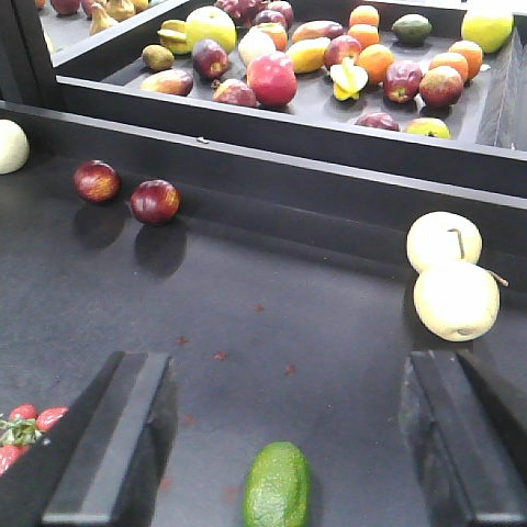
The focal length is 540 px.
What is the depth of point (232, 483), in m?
0.447
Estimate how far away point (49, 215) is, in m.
0.761
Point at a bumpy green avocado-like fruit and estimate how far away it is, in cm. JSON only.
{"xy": [279, 485], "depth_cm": 39.6}
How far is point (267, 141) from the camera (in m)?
0.860
